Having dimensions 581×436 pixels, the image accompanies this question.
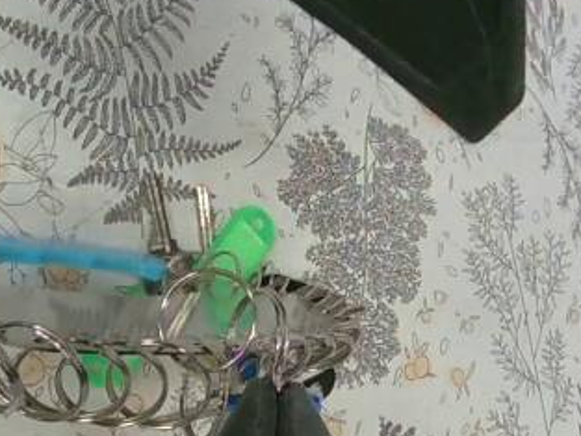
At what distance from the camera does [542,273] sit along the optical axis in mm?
402

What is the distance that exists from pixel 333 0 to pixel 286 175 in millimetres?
210

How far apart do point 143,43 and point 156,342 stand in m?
0.126

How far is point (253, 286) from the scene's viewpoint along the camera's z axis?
0.292m

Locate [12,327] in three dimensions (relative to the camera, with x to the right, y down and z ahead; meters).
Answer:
(-0.091, 0.036, 0.235)

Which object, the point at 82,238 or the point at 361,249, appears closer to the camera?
the point at 82,238

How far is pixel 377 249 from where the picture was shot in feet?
1.136

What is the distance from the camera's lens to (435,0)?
0.115 m

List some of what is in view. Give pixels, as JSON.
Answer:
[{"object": "keyring", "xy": [54, 340]}]

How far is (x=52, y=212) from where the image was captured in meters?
0.271

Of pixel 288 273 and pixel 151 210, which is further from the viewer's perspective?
pixel 288 273

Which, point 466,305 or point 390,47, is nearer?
point 390,47

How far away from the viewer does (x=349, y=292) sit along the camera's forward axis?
33.3cm

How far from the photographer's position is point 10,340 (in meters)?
0.236

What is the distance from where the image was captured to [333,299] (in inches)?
12.51

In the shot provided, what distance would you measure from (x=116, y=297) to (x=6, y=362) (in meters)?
0.048

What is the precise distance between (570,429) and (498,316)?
3.21 inches

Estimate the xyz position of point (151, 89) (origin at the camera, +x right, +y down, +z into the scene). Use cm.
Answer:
(-5.6, -5.1, 30.1)
